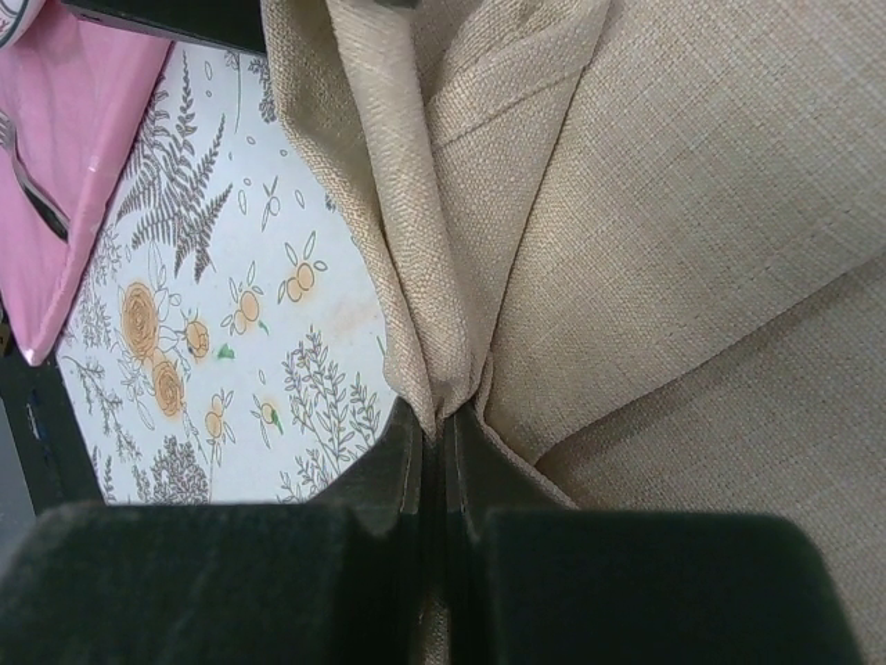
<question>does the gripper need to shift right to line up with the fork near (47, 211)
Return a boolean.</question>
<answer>False</answer>
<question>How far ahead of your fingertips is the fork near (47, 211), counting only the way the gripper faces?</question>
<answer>About 17.8 cm</answer>
